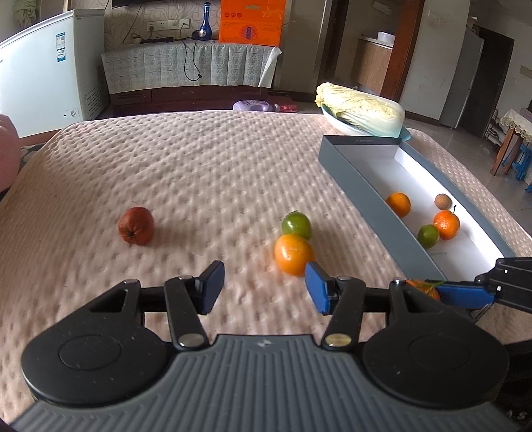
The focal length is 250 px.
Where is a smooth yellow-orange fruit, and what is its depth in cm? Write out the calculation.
Pixel: (292, 252)
Edge pixels: (280, 270), (303, 238)
Size in the image = sqrt((303 - 280)^2 + (270 - 238)^2) = 39 px
Physical size: about 3.2 cm
Depth = focal length * physical size / size in the image = 250 * 3.2 / 39 = 20.5 cm
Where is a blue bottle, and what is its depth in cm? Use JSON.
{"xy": [203, 32], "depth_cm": 141.5}
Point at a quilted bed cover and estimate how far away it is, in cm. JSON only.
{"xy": [218, 179], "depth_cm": 29.4}
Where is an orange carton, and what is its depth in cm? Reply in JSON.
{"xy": [246, 21], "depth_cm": 123.8}
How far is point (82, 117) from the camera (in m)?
1.200
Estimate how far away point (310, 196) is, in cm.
29.1
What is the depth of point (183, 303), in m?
0.079
